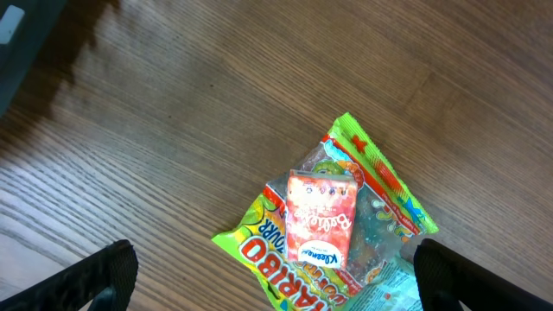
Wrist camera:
- Would you mind estimating how wide the pink packet is? Answer in a sentence.
- A grasp on the pink packet requires a jaw opening of about 51 mm.
- How far away from the viewer does the pink packet sit? Answer in a sentence.
- From where the picture was taken, the pink packet is about 208 mm away.
- How far does the pink packet extend at its longest? Answer in a sentence.
- The true length of the pink packet, not its pixel size, is 71 mm.
- Give the depth of the Haribo bag at column 304, row 286 relative to the camera. Answer in a sentence.
- The camera sees the Haribo bag at column 304, row 286 at a depth of 249 mm.
